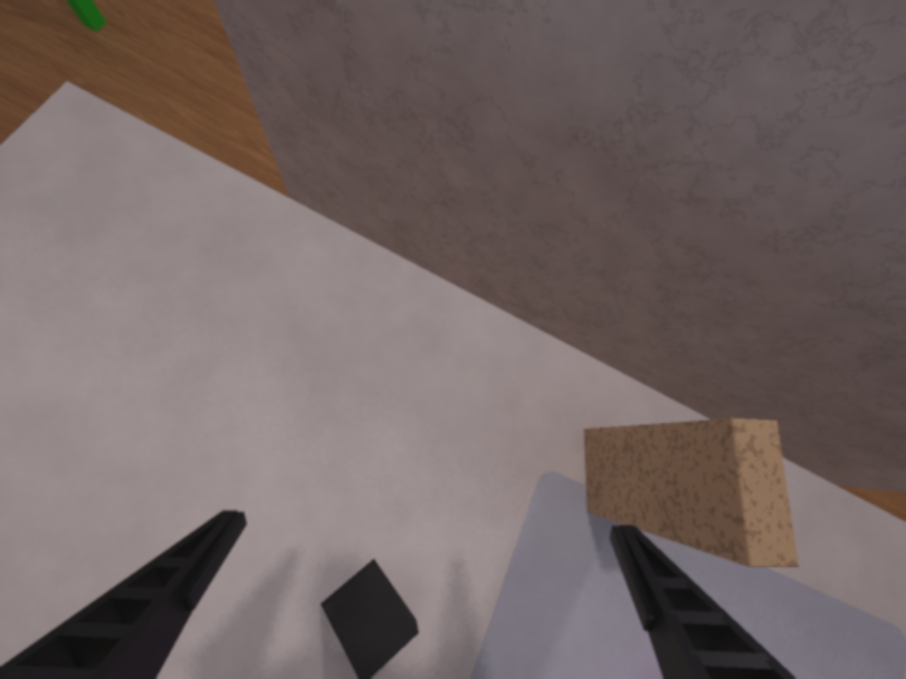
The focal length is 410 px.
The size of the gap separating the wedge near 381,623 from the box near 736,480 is 170 mm.
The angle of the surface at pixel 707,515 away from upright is 0°.
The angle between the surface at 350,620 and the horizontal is 23°.
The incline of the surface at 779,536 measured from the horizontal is 0°.
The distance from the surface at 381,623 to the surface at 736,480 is 265 mm.
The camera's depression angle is 73°.
